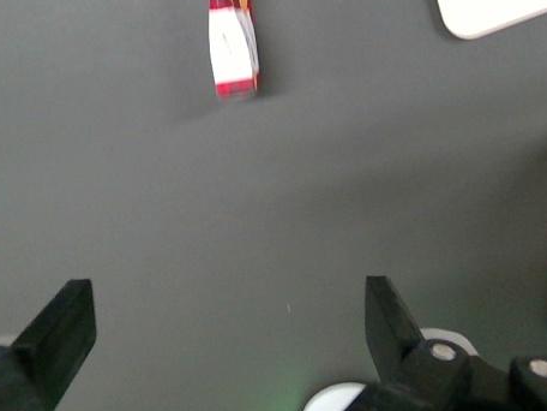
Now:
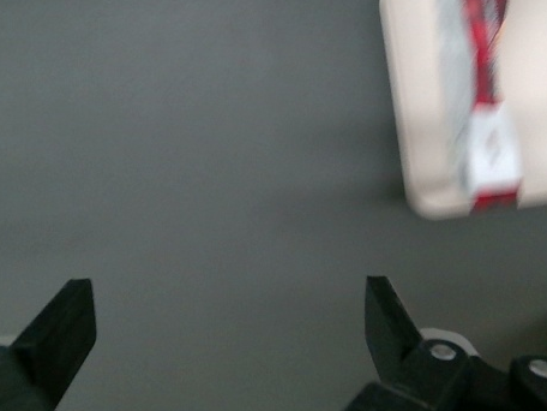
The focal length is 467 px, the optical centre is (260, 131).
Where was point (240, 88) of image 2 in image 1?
out of view
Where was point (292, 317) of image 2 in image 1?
[359, 157]
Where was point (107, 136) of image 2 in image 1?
[167, 20]
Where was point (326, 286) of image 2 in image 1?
[386, 121]
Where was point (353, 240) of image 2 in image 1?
[403, 74]
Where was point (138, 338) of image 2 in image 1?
[224, 206]
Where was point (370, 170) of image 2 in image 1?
[408, 5]
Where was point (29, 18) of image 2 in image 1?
out of view
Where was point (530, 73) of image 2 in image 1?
out of view
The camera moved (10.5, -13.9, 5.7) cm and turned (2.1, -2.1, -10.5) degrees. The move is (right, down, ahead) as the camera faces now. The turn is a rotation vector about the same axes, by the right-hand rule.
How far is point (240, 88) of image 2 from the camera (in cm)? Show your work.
Match in image 1: out of view, so can't triangulate
Depth ≈ 50.9 cm
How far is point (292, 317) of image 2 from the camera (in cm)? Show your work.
Match in image 1: (359, 157)
Lens distortion: small
With the camera's turn undone = (359, 157) rotated by (-2.1, 2.1, 10.5) degrees = (369, 194)
Shift in y = 194 - 317 = -123 px
Pixels from centre = 194 - 131 = 63 px
Depth = (focal length · move down - pixels from centre · move ahead) / shift = (467 · (-13.9) - 63 · 5.7) / (-123) = (-6491.3 - 359.1) / (-123) = -6850.4 / (-123) = 55.7 cm
